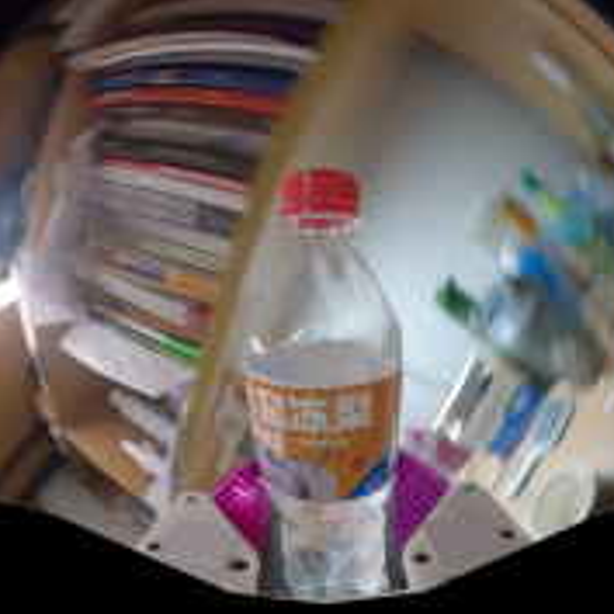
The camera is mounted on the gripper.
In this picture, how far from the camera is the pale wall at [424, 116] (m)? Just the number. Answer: 0.445
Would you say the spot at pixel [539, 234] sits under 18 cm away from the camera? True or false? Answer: False.
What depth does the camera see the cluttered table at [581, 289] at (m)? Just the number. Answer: 0.275
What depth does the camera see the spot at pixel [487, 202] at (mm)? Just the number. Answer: 477
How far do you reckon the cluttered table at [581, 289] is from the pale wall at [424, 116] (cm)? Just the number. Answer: 39.9
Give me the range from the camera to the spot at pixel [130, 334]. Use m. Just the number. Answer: 0.380
